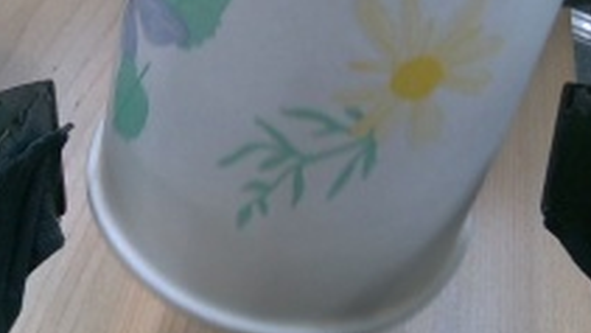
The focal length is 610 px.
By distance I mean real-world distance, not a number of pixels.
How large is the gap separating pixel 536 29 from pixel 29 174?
0.072 meters

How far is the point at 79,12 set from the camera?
23.3 cm

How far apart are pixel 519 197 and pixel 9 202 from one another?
220mm

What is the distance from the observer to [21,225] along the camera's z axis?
82 millimetres

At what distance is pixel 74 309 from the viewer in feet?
0.599

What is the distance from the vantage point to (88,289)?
0.612 ft

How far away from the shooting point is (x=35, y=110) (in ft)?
0.282

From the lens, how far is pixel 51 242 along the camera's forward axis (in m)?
0.092

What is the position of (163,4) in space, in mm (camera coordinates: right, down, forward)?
(-19, -23, 83)

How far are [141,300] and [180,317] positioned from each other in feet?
0.043

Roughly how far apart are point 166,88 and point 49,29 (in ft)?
0.530

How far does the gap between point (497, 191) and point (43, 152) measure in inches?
8.15

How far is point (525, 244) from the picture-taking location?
0.246m

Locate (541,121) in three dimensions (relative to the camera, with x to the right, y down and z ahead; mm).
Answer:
(110, -21, 283)

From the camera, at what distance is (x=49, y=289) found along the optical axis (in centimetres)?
18.2

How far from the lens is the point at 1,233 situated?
77 millimetres

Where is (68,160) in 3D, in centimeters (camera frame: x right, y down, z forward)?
(-7.8, -0.2, 20.4)
